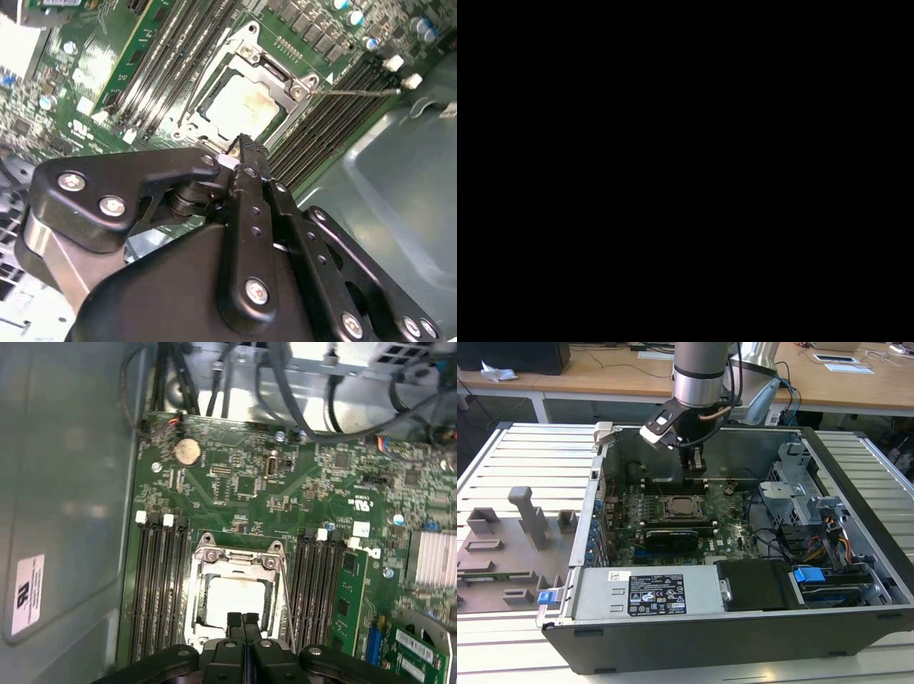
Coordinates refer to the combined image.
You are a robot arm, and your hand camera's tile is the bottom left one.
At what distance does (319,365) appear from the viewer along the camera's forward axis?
5.80 inches

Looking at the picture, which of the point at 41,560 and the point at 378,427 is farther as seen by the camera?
the point at 378,427

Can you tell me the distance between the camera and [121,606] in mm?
229

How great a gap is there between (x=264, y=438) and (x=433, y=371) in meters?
0.151

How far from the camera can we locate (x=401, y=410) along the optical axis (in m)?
0.214

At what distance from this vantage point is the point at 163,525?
0.699ft

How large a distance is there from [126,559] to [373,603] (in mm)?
202

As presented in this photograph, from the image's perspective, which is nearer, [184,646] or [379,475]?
[184,646]

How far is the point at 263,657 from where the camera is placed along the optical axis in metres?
0.102

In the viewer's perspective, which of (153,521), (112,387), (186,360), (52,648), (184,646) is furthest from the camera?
(186,360)

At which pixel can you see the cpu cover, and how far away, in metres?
(236, 560), 0.221 metres

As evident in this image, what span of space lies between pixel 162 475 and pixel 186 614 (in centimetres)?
11.3

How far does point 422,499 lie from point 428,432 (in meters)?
0.053

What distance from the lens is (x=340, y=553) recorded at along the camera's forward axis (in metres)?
0.219

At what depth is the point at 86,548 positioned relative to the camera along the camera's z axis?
163mm

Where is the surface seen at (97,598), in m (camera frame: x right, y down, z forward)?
(-0.086, 0.055, 0.186)

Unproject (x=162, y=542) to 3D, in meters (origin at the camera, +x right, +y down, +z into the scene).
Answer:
(-0.051, 0.020, 0.224)

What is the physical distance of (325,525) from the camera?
0.226 metres
